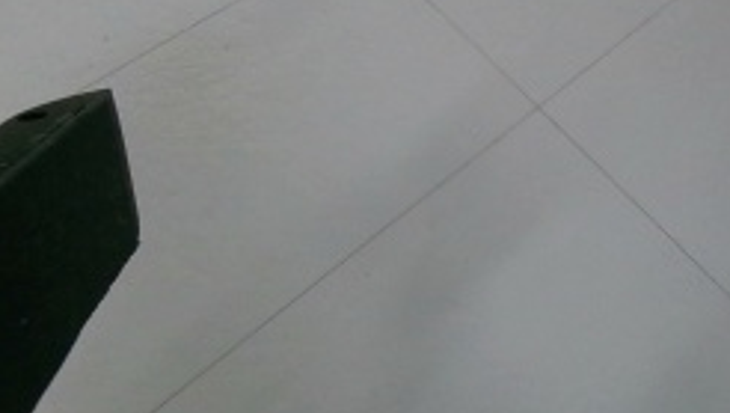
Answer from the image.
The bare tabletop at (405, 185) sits 7.7in from the camera.
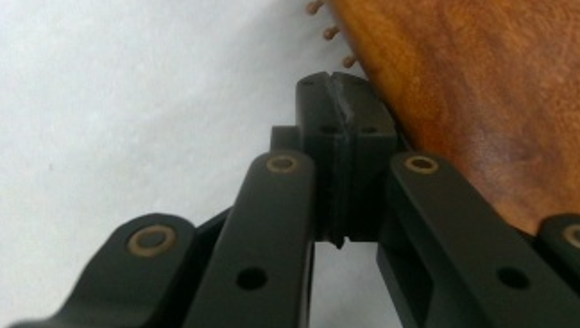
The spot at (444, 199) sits 2.8in from the camera.
